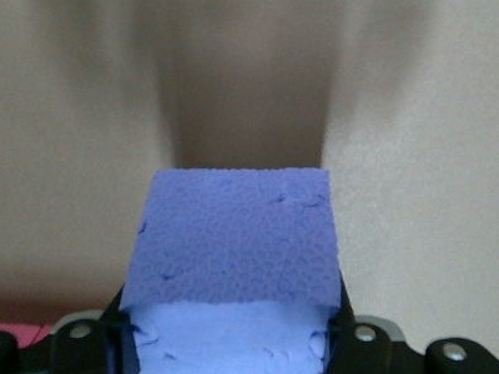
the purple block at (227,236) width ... 5.6 cm
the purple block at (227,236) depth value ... 13.6 cm
